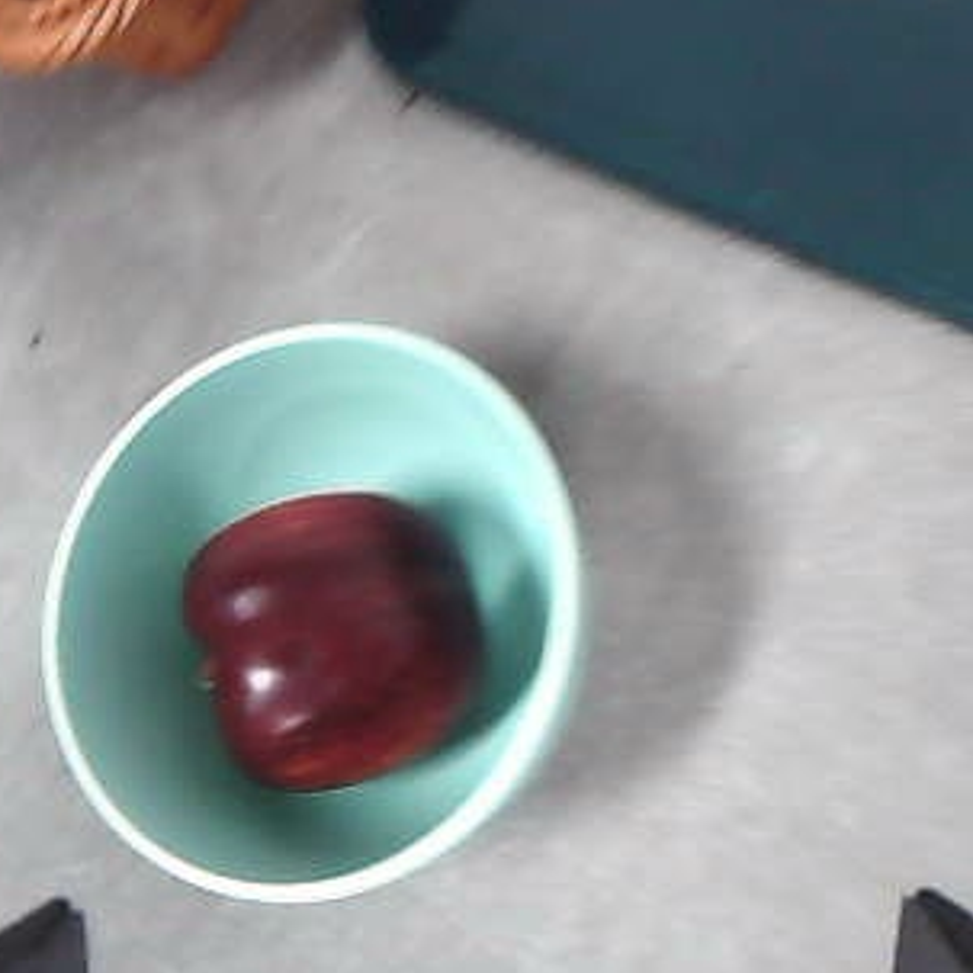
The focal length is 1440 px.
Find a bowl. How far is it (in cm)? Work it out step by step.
Position in the image: (332, 406)
Edge pixels: (313, 325), (313, 900)
Size in pixels = 900 − 325 = 575 px
Actual size ≈ 11.5 cm
Distance from the camera = focal length × actual size ÷ size in pixels = 1440 × 11.5 ÷ 575 = 28.8 cm
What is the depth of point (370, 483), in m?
0.335
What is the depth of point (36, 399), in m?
0.398
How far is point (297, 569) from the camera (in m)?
0.294
